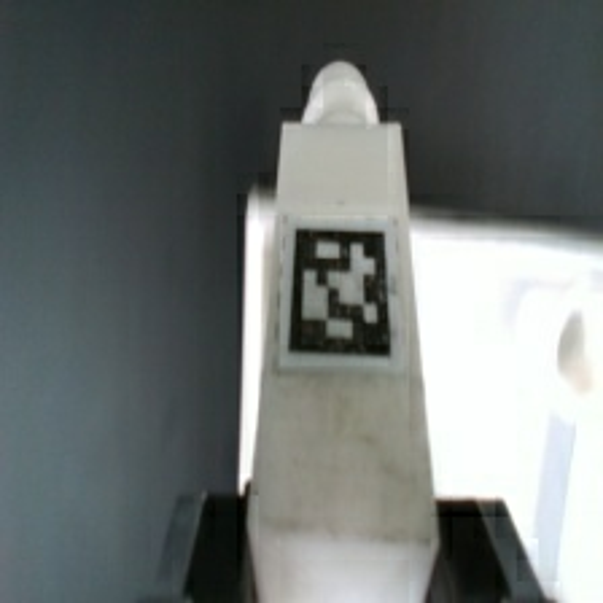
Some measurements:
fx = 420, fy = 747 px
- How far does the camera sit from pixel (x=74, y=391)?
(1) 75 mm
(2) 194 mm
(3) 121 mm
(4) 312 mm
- 2
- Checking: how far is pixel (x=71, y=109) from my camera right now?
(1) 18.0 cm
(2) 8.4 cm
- 1
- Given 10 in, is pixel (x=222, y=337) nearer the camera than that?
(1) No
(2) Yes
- 2
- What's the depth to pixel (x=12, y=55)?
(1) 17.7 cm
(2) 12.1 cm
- 1
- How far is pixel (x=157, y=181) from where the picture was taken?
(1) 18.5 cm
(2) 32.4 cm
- 1
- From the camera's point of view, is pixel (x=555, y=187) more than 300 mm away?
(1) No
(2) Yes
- 1
